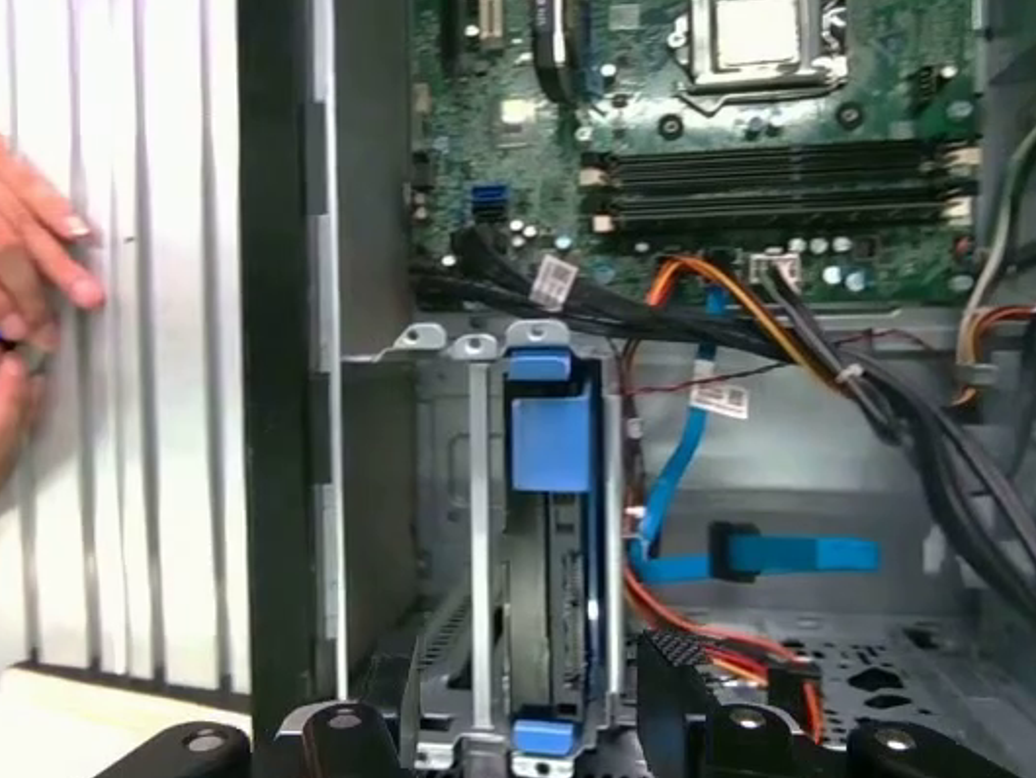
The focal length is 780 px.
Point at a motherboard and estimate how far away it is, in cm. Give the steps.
Position in the image: (718, 71)
Opposite edges: (413, 95), (978, 95)
Size in the image = 978 - 413 = 565 px
True size ≈ 24.6 cm
Distance from the camera = focal length * true size / size in the image = 780 * 24.6 / 565 = 34.0 cm
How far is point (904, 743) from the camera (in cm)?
10.3
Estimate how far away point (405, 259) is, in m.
0.35
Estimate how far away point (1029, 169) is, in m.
0.31
